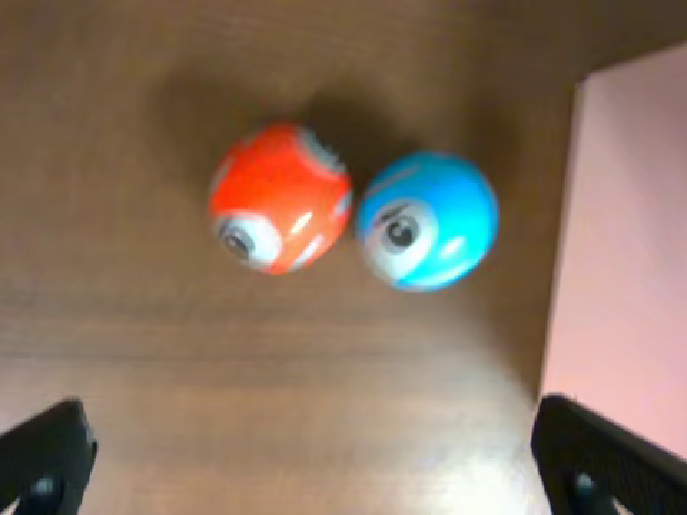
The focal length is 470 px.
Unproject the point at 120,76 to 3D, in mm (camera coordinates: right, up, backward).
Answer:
(-105, 85, -212)

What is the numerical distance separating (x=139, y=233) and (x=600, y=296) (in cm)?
22.5

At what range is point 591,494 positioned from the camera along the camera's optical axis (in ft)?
0.274

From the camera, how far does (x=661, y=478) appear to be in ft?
0.210

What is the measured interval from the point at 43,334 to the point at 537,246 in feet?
0.860

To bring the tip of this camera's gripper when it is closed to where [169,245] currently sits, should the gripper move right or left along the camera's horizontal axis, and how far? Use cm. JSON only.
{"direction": "left", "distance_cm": 8.0}

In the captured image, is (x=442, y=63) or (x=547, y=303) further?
(x=547, y=303)

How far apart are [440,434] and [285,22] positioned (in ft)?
0.768

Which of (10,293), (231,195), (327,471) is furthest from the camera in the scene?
(327,471)

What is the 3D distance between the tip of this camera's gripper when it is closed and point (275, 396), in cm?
15.9

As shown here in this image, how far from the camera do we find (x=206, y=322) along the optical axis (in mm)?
234

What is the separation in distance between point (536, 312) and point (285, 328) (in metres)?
0.142

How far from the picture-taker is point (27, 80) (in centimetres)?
20.5

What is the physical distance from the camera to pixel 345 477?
26.0cm

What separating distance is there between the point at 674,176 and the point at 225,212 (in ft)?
0.591

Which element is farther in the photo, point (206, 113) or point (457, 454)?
point (457, 454)

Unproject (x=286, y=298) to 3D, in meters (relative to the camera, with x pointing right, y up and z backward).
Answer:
(-0.030, -0.021, -0.240)

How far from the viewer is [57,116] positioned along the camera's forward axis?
0.686 feet

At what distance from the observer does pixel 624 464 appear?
71 mm

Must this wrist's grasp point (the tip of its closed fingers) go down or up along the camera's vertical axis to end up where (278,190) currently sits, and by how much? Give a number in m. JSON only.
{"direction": "up", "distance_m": 0.059}

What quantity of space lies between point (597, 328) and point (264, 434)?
0.177 metres

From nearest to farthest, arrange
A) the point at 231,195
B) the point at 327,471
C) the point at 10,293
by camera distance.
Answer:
the point at 231,195 → the point at 10,293 → the point at 327,471

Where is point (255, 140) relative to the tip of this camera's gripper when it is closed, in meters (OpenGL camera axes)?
(-0.029, 0.080, -0.087)

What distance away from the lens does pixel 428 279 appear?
0.198m

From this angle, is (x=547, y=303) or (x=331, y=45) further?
(x=547, y=303)

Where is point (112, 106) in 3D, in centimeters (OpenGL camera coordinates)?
(-10.9, 7.1, -21.3)

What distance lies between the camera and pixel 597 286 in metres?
0.231
